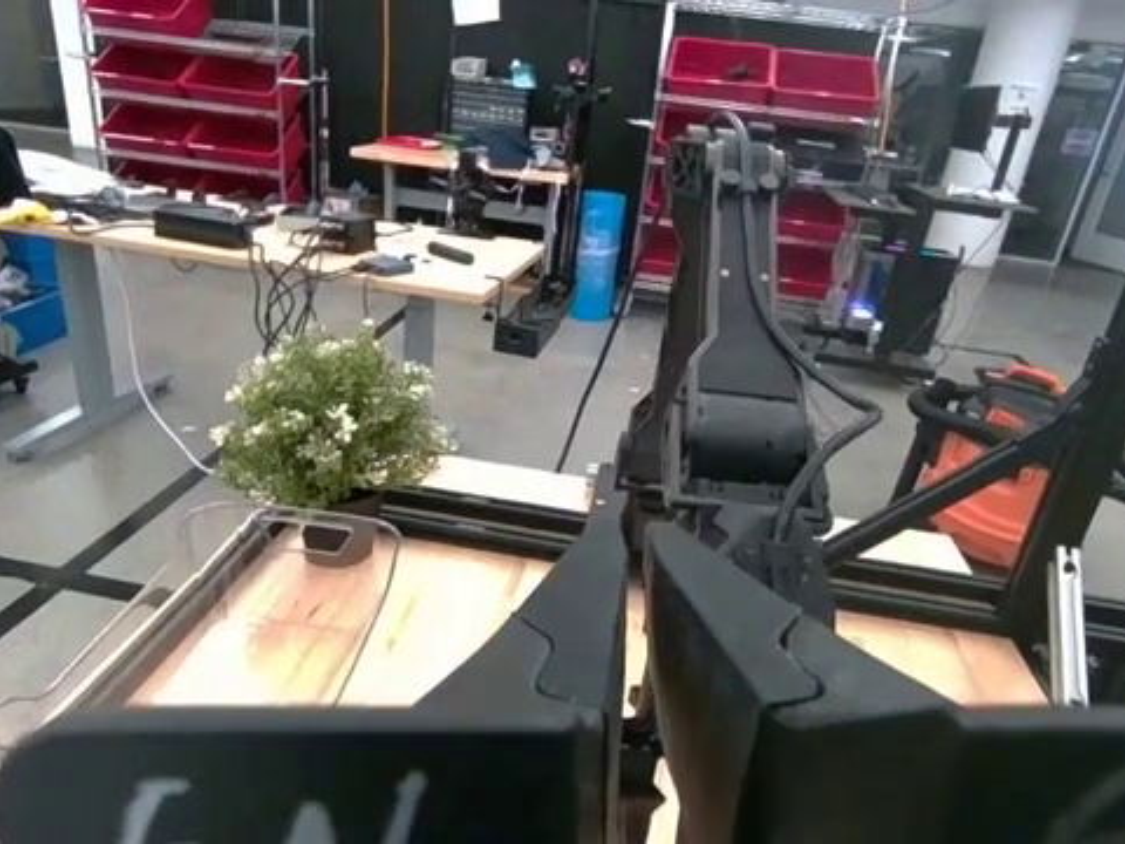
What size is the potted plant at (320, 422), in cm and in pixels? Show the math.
Real size ≈ 19.1 cm
Edge pixels: (211, 433), (433, 412)
Size in the image = sqrt((433 - 211)^2 + (433 - 412)^2) = 223 px
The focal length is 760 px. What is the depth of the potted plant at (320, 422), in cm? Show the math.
Depth = focal length * real size / size in the image = 760 * 19.1 / 223 = 65.1 cm
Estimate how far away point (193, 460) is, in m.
2.536
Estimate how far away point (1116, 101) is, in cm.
441.7
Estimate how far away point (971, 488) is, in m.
0.665
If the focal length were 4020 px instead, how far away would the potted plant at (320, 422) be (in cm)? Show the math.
Depth = focal length * real size / size in the image = 4020 * 19.1 / 223 = 344.3 cm
